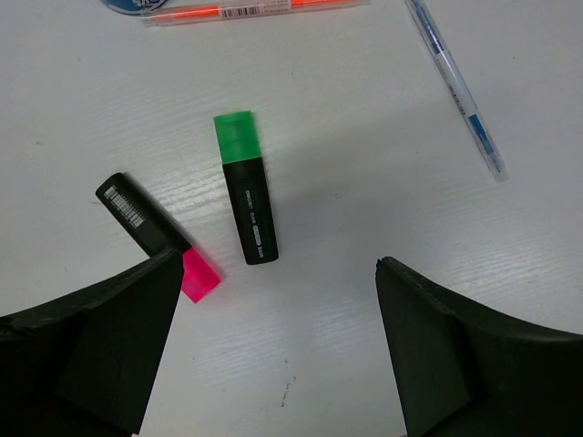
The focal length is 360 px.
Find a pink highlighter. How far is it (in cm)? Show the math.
Location: (137, 213)
Edge pixels: (107, 180), (209, 292)
Apparent size = √((209 − 107)² + (292 − 180)²) = 151 px
Actual size ≈ 10.4 cm
Depth = focal length × actual size / apparent size = 360 × 10.4 / 151 = 24.8 cm
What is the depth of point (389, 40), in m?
0.243
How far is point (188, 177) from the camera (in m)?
0.253
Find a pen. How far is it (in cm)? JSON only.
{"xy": [444, 59], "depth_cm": 24.3}
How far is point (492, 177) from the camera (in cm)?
25.7
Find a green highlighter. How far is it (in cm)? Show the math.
Location: (243, 168)
Edge pixels: (233, 114), (262, 263)
Apparent size = √((262 − 233)² + (263 − 114)²) = 152 px
Actual size ≈ 10.3 cm
Depth = focal length × actual size / apparent size = 360 × 10.3 / 152 = 24.4 cm
